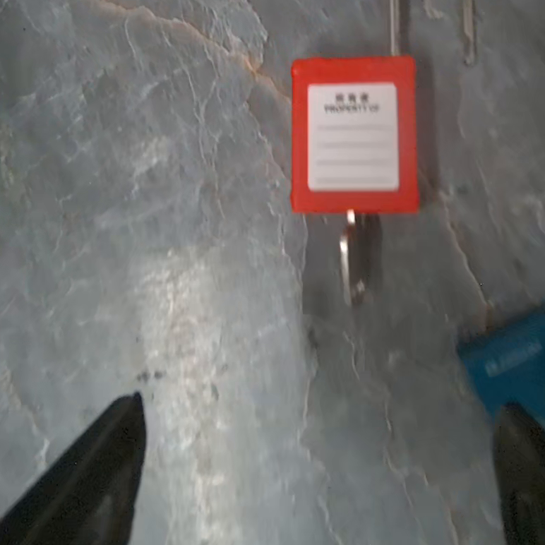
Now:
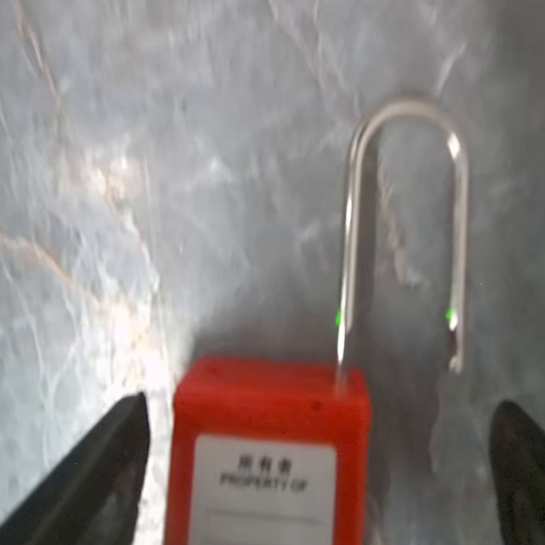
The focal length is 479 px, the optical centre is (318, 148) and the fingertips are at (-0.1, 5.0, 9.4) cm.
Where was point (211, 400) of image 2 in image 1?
[313, 65]
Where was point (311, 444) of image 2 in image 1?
[379, 83]
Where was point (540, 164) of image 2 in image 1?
out of view
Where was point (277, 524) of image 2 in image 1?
[363, 131]
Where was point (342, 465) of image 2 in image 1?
[400, 94]
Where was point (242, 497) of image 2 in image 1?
[340, 118]
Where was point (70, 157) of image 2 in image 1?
out of view
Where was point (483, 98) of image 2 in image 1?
out of view
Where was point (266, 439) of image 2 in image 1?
[351, 83]
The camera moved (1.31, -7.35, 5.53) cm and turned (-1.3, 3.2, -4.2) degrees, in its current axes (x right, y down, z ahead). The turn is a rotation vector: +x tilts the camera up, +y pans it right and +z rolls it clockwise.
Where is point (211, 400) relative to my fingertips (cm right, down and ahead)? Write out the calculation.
In image 1: (313, 65)
Lens distortion: small
Without the rotation = (313, 65) rotated by (1.3, -3.2, 4.2) degrees = (293, 52)
Shift in y = 52 - 400 = -348 px
Pixels from centre = 52 - 148 = -96 px
Depth = (focal length * move down - pixels from centre * move ahead) / shift = (479 * (-7.35) - (-96) * 5.53) / (-348) = (-3520.65 - (-530.88)) / (-348) = -2989.77 / (-348) = 8.6 cm
Right of the camera ~ -1.9 cm
Down from the camera ~ 4.2 cm
From the fingertips = (right, down, depth) - fingertips = (-1.9, 4.2, 8.6) - (-0.1, 5.0, 9.4) = (-1.8, -0.8, -0.8) cm
Between the fingers? maybe
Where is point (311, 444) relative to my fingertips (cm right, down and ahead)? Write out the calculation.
In image 1: (379, 83)
Lens distortion: small
Without the rotation = (379, 83) rotated by (1.3, -3.2, 4.2) degrees = (357, 76)
Shift in y = 76 - 444 = -368 px
Pixels from centre = 76 - 148 = -72 px
Depth = (focal length * move down - pixels from centre * move ahead) / shift = (479 * (-7.35) - (-72) * 5.53) / (-368) = (-3520.65 - (-398.16)) / (-368) = -3122.49 / (-368) = 8.5 cm
Right of the camera ~ -0.1 cm
Down from the camera ~ 4.9 cm
From the fingertips = (right, down, depth) - fingertips = (-0.1, 4.9, 8.5) - (-0.1, 5.0, 9.4) = (0.0, -0.1, -0.9) cm
Between the fingers? yes
